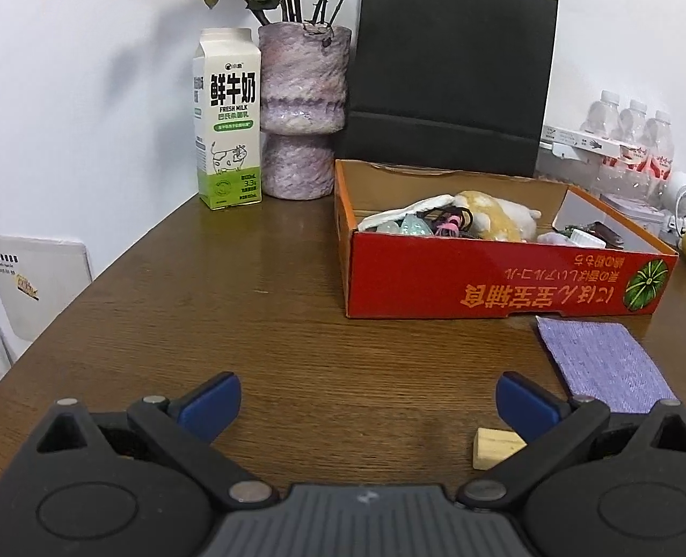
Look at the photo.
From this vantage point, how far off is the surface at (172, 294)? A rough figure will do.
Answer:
~32 cm
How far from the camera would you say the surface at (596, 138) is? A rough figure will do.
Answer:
~43 cm
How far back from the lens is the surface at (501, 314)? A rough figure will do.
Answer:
~31 cm
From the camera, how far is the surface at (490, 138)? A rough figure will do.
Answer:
~47 cm
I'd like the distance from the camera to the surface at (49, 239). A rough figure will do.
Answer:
~74 cm
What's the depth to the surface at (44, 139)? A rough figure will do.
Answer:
~63 cm
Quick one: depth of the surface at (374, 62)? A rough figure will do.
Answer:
~45 cm
